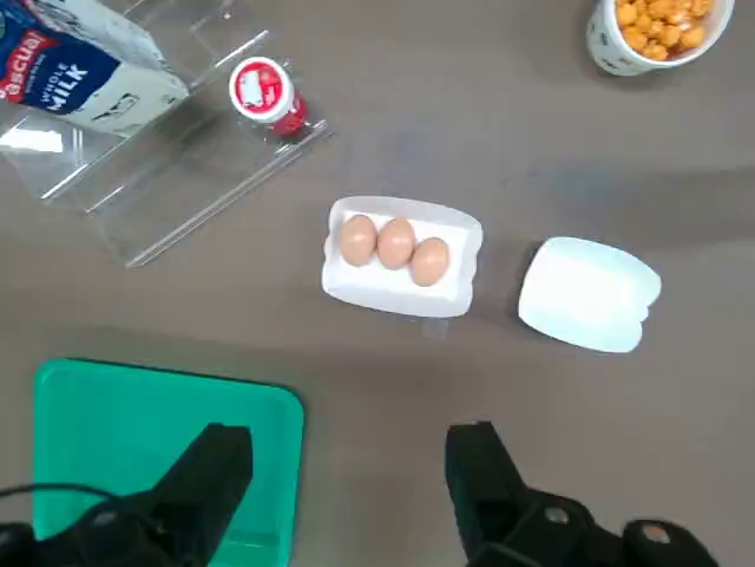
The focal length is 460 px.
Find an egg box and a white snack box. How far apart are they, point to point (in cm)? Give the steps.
Egg box: pixel (405, 256), depth ~ 51.6 cm
White snack box: pixel (589, 295), depth ~ 52.9 cm
Offset across the image ~ 22.0 cm
Depth offset = 52.9 - 51.6 = 1.3 cm
Total distance = sqrt(offset across the image**2 + depth offset**2) = sqrt(22.0**2 + 1.3**2) = 22.0 cm
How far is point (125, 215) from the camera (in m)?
0.54
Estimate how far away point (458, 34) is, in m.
0.50
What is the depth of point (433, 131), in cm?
52.1
